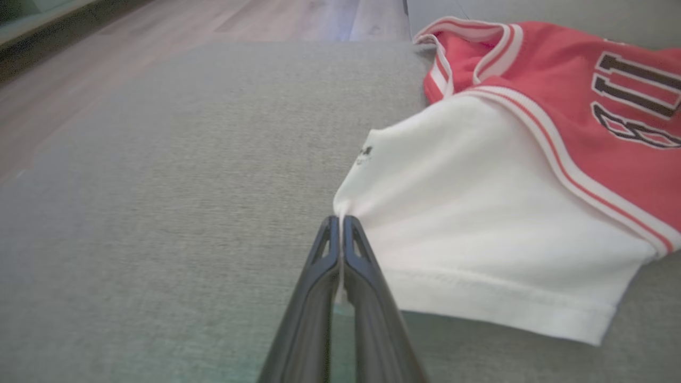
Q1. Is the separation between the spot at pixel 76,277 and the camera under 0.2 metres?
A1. yep

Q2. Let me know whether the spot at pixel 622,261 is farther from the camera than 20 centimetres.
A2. nope

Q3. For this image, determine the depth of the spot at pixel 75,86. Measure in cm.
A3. Close to 102.9 centimetres.

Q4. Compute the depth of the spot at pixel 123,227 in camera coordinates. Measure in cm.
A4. Estimated at 13.6 centimetres.

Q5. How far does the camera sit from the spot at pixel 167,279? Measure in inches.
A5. It's about 4.6 inches away.

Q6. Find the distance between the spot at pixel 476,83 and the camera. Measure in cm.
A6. Its depth is about 16.7 centimetres.

